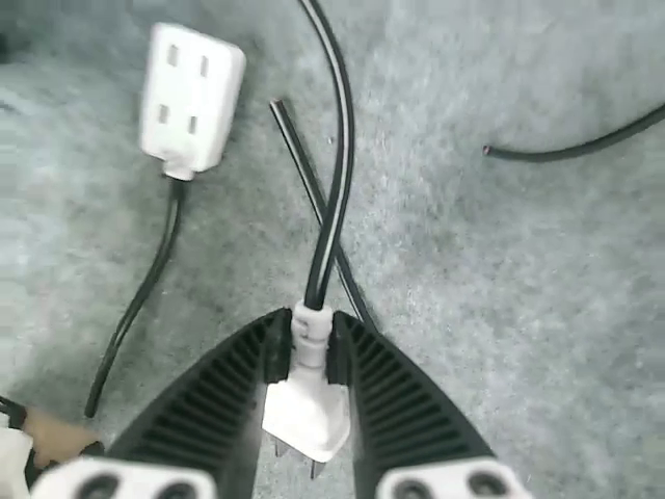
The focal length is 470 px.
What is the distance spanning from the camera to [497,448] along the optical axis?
24.2cm

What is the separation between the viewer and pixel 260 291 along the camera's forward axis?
0.784 feet

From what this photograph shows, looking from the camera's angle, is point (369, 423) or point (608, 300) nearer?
point (369, 423)

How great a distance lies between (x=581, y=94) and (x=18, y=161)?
0.269 meters

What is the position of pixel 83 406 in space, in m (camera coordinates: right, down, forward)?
(-0.133, 0.089, 0.259)

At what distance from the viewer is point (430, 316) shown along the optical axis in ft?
0.757

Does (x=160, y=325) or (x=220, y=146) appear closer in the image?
(x=220, y=146)

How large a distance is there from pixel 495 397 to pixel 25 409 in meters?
0.245

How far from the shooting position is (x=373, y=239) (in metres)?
0.226

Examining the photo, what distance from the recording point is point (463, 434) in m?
0.086

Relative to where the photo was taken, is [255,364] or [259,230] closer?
[255,364]

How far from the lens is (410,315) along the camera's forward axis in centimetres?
23.2

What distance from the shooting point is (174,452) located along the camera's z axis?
0.262ft

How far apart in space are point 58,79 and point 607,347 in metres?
0.291

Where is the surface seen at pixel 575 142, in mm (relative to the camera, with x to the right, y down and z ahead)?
(109, -44, 209)

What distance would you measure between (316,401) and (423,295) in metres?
0.110

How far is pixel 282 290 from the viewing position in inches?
9.32
